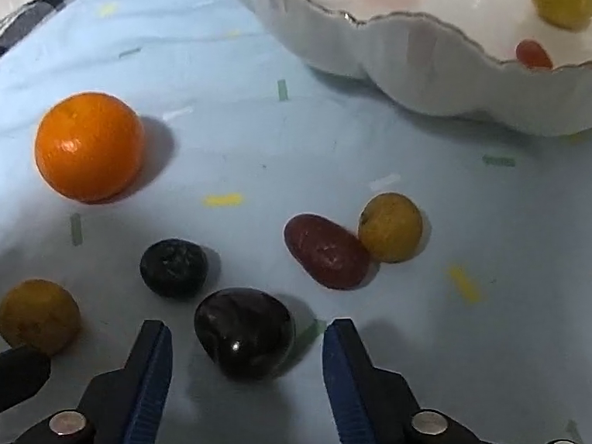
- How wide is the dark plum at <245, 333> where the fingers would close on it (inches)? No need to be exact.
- Roughly 1in.
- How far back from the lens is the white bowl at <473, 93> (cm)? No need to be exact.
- The depth is 15cm.
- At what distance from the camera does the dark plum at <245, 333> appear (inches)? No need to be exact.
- 5in, roughly.
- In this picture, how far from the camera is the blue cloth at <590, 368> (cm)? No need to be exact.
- 12cm from the camera.
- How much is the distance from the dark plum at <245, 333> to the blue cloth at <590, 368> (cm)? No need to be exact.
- Somewhere around 11cm.
